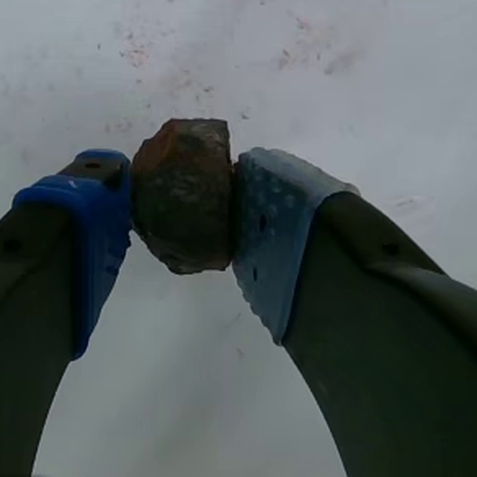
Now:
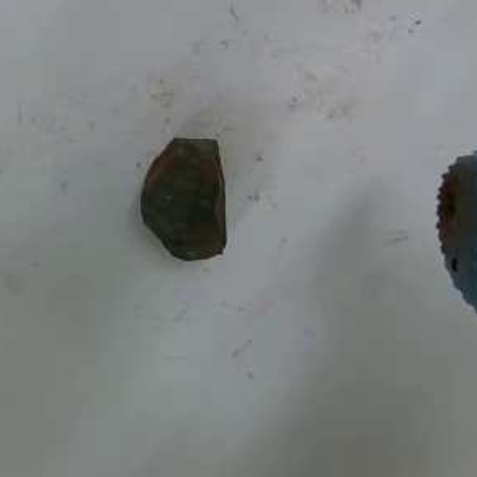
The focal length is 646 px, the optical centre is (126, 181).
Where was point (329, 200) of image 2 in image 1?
[327, 166]
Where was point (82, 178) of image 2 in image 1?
[45, 150]
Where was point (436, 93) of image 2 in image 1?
[453, 41]
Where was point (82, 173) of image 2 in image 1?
[45, 144]
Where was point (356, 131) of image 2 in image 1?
[359, 88]
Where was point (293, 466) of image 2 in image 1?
[289, 448]
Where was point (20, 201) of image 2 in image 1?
out of view
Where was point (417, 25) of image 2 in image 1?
out of view
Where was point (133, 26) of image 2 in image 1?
out of view
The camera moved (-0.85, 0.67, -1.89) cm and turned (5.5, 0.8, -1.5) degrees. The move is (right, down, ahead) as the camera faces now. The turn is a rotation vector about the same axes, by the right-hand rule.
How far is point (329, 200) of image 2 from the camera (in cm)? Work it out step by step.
Same point in image 1: (327, 166)
Lens distortion: small
With the camera's turn undone = (327, 166) rotated by (-5.5, -0.8, 1.5) degrees = (317, 233)
Disparity in y = 233 − 200 = 33 px
Pixels from centre = 233 − 181 = 52 px
Depth = (focal length × move down − pixels from centre × move ahead) / disparity = (646 × 0.67 − 52 × (-1.89)) / 33 = (432.82 − (-98.28)) / 33 = 531.1 / 33 = 16.1 cm
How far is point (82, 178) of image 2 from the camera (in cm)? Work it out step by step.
Same point in image 1: (45, 150)
Lens distortion: small
With the camera's turn undone = (45, 150) rotated by (-5.5, -0.8, 1.5) degrees = (36, 210)
Disparity in x = 36 − 82 = -46 px
Pixels from centre = 36 − 126 = -90 px
Depth = (focal length × move right − pixels from centre × move ahead) / disparity = (646 × (-0.85) − (-90) × (-1.89)) / (-46) = (-549.1 − 170.1) / (-46) = -719.2 / (-46) = 15.6 cm
